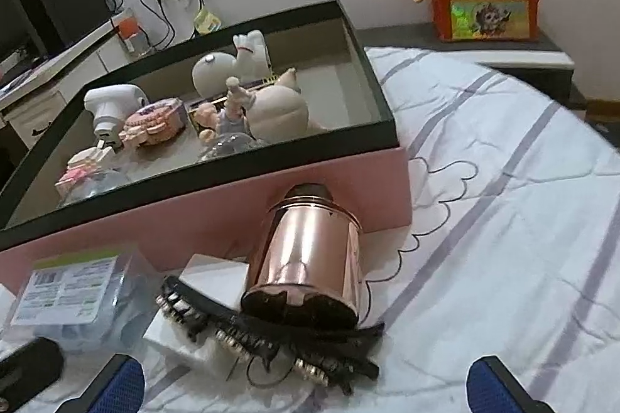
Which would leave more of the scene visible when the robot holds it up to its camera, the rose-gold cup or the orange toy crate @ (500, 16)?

the rose-gold cup

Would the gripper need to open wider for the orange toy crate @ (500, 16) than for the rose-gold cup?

yes

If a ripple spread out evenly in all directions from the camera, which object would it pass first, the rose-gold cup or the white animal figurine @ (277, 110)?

the rose-gold cup

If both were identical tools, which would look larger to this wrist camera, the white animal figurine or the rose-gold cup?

the rose-gold cup

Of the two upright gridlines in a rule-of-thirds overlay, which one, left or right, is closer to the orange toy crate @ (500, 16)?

right

